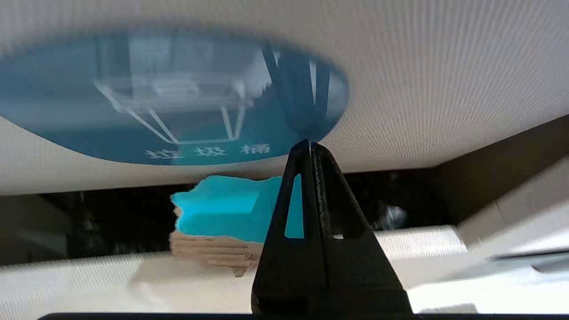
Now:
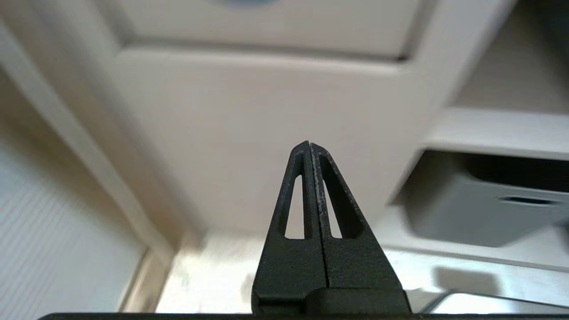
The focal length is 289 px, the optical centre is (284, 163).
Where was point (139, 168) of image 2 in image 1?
out of view
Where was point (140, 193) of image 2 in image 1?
out of view
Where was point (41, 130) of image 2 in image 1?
out of view
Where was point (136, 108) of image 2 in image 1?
out of view
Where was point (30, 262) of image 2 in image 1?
out of view
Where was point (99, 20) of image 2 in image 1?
out of view
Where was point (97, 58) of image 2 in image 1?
out of view
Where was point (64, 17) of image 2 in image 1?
out of view
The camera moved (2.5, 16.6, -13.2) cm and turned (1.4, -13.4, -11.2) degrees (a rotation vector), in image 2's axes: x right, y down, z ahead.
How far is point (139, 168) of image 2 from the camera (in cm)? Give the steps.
Same point in image 1: out of view, so can't triangulate
Depth by eye ≈ 46.0 cm
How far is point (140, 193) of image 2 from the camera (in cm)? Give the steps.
Same point in image 1: out of view, so can't triangulate
Depth by eye ≈ 50.4 cm
